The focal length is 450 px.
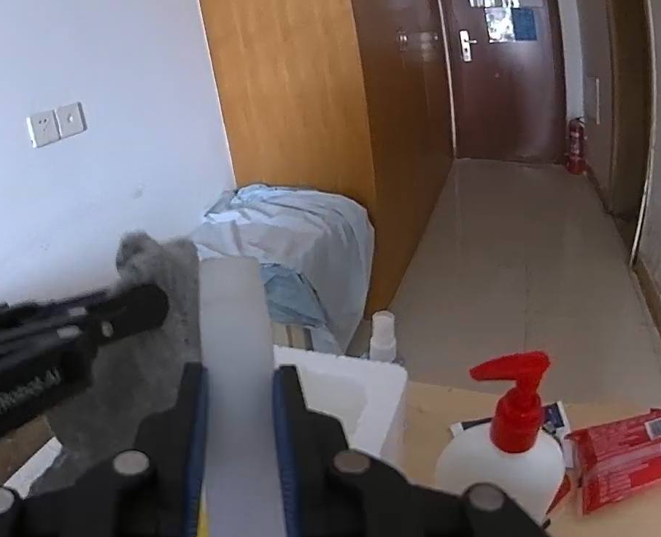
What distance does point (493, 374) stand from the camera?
0.193m

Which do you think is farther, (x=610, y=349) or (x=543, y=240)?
(x=543, y=240)

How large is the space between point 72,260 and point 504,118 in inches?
140.01

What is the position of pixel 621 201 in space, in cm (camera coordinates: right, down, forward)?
(193.8, -41.2, 245.9)

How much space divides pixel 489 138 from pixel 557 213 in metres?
1.283

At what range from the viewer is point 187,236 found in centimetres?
153.9

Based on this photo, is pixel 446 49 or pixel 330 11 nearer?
pixel 330 11

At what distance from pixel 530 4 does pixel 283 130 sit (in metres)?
2.850

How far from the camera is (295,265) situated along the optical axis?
1287mm

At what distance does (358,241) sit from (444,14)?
2.811 metres

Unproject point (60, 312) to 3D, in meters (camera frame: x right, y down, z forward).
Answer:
(-0.098, 0.017, 0.141)

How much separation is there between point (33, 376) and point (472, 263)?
88.52 inches

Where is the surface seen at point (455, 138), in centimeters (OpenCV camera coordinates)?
(114.8, -112.6, 377.3)

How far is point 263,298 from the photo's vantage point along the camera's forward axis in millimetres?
146

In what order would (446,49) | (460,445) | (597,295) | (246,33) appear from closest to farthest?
(460,445), (246,33), (597,295), (446,49)

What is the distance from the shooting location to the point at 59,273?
1048 millimetres

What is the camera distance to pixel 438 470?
24.0 centimetres

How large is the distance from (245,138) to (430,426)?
4.886 feet

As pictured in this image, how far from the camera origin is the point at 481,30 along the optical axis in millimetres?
3238

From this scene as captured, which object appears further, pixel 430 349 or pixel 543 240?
pixel 543 240

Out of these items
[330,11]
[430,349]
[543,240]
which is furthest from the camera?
[543,240]

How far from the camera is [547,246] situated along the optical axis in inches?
89.80

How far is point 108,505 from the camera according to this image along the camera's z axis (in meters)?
0.061
